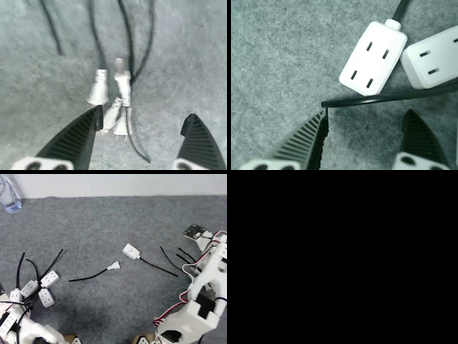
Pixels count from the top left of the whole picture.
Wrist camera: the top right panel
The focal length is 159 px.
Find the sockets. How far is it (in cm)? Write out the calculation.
Position in the image: (372, 58)
Edge pixels: (355, 91), (395, 20)
Apparent span = √((395 - 355)² + (91 - 20)²) = 81 px
True span ≈ 5.6 cm
Distance from the camera = focal length · true span / apparent span = 159 · 5.6 / 81 = 11.0 cm
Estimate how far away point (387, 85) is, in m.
0.124
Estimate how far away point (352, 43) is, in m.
0.129
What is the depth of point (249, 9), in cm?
14.5
